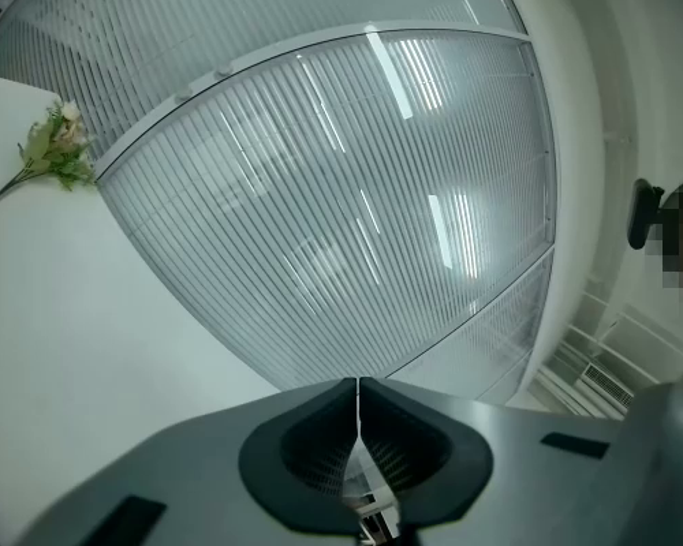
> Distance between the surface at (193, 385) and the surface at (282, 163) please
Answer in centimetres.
About 66.4 centimeters.
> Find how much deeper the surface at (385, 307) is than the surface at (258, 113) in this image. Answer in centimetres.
About 29.0 centimeters.
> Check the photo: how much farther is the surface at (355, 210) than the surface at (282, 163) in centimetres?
About 8.8 centimeters.
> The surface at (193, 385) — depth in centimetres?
About 50.2 centimeters.
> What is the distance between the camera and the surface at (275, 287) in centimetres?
About 54.1 centimeters.
